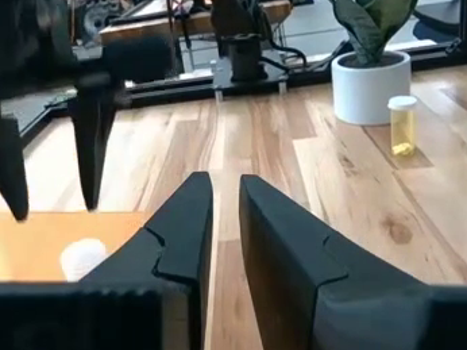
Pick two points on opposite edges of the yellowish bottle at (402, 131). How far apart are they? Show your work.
Physical size: about 6.7 cm
Opposite edges: (402, 96), (402, 156)
Apparent size = 156 - 96 = 60 px
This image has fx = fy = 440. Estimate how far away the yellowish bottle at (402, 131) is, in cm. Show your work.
Depth = focal length * physical size / apparent size = 440 * 6.7 / 60 = 49.1 cm
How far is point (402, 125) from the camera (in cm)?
46.1
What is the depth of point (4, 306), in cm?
3.5
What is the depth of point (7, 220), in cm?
38.6
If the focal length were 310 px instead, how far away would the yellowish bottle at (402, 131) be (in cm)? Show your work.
Depth = focal length * physical size / apparent size = 310 * 6.7 / 60 = 34.6 cm
